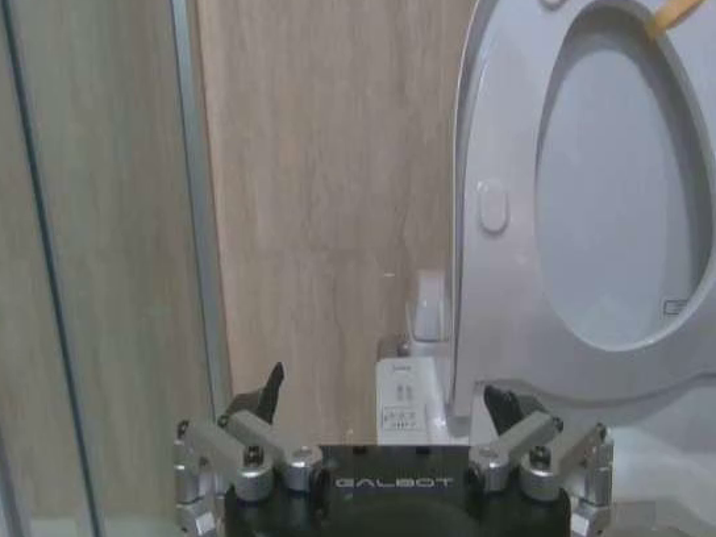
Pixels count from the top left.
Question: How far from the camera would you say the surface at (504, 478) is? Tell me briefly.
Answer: The z-distance from the camera to the surface at (504, 478) is 13cm.

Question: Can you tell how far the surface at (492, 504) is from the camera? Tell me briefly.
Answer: The surface at (492, 504) is at a depth of 13cm.

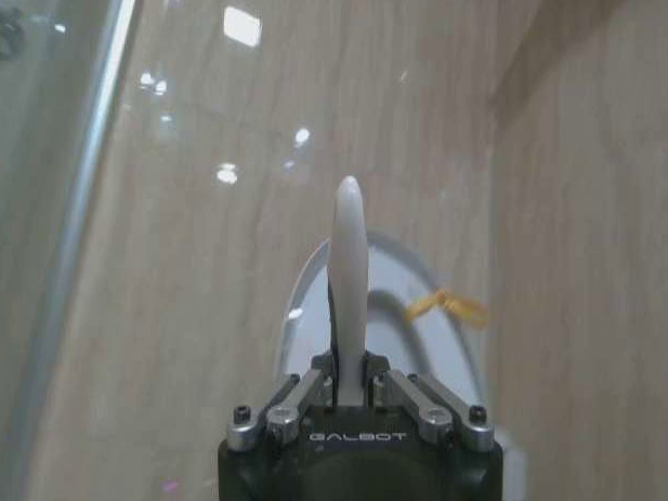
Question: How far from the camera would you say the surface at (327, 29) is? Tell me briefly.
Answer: The z-distance from the camera to the surface at (327, 29) is 105cm.

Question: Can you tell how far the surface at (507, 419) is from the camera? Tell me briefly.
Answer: The surface at (507, 419) is at a depth of 95cm.

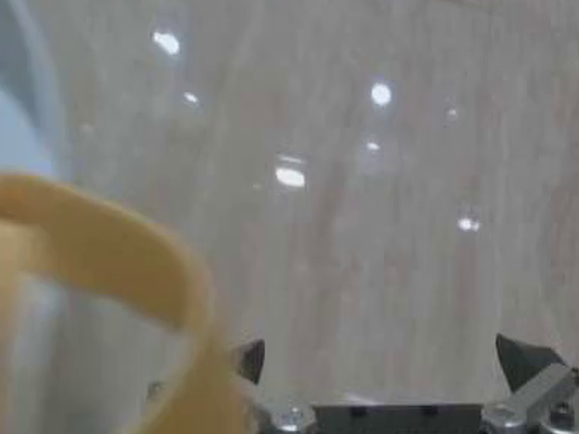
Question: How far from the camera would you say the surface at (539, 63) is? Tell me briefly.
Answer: The z-distance from the camera to the surface at (539, 63) is 56cm.

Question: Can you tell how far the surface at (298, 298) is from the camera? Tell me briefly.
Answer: The surface at (298, 298) is at a depth of 49cm.

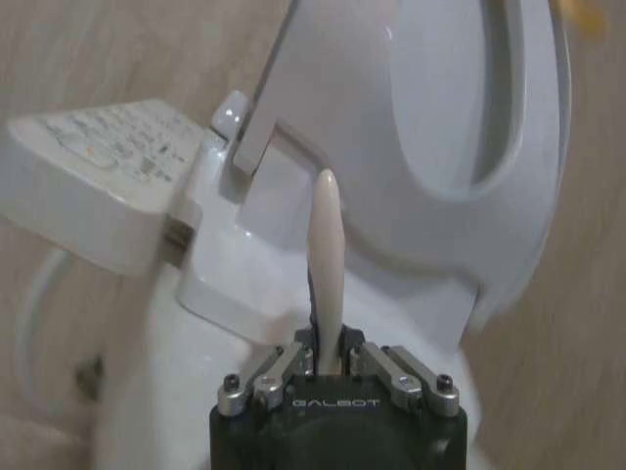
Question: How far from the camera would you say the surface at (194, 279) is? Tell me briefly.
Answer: The z-distance from the camera to the surface at (194, 279) is 27cm.

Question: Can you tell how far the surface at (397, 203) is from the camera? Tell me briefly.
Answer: The surface at (397, 203) is at a depth of 36cm.

